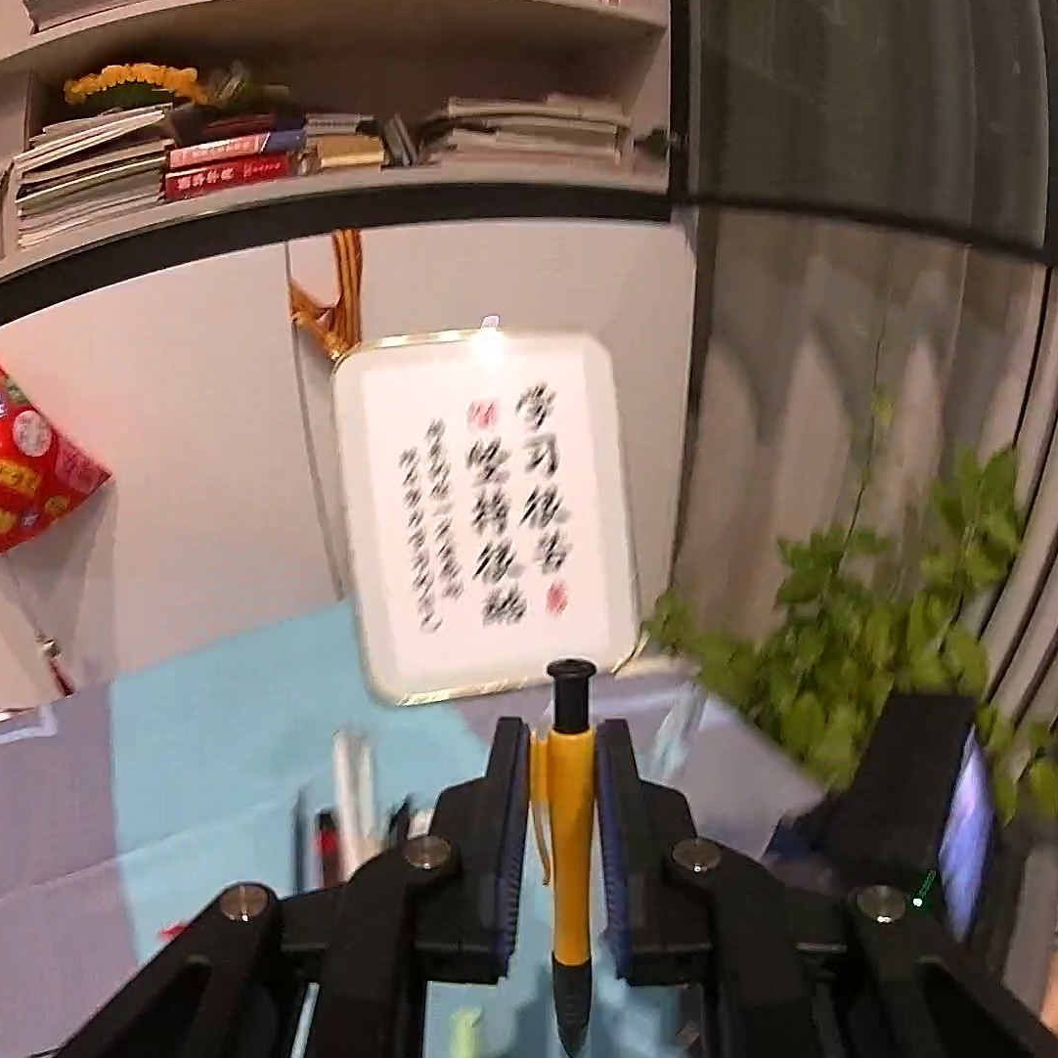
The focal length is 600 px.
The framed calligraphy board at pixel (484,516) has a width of 0.188 m.
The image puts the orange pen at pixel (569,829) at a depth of 0.121 m.
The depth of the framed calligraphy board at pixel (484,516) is 0.389 m.
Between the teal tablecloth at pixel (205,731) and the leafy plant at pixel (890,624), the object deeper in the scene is the leafy plant.
